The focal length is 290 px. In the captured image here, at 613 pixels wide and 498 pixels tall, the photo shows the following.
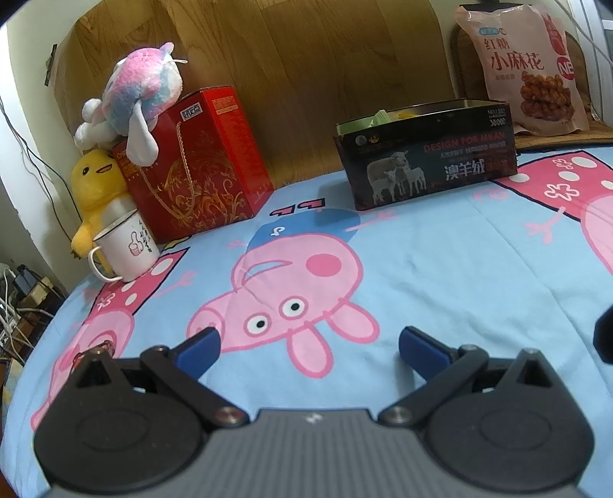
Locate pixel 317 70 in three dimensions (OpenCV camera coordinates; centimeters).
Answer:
(0.6, -30.5, 37.8)

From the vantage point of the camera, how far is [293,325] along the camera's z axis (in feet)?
0.64

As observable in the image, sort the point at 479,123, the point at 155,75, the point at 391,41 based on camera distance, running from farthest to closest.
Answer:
the point at 391,41
the point at 155,75
the point at 479,123

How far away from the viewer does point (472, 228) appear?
210mm

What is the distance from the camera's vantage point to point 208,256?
332 mm

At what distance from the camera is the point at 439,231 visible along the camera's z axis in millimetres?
221

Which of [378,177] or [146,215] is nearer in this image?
[378,177]

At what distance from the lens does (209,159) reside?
1.156 ft

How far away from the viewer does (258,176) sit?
0.42 metres

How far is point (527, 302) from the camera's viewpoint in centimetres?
13.6

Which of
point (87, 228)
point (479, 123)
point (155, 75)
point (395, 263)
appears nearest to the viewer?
point (395, 263)

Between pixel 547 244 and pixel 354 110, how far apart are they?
0.37 meters

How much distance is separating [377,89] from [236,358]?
0.44 metres

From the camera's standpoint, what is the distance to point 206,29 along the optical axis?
333mm

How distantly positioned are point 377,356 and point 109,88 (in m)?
0.47

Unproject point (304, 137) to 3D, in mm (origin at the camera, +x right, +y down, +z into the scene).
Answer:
(-16, -213, 452)

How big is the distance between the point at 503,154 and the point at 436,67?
0.24 metres

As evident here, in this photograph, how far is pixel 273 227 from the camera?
333mm

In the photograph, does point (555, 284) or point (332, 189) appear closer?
point (555, 284)

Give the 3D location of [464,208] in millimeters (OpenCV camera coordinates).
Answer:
(140, -51, 236)

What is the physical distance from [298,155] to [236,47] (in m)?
0.23

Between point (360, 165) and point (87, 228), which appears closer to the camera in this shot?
point (360, 165)

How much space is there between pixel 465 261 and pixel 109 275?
1.588 ft
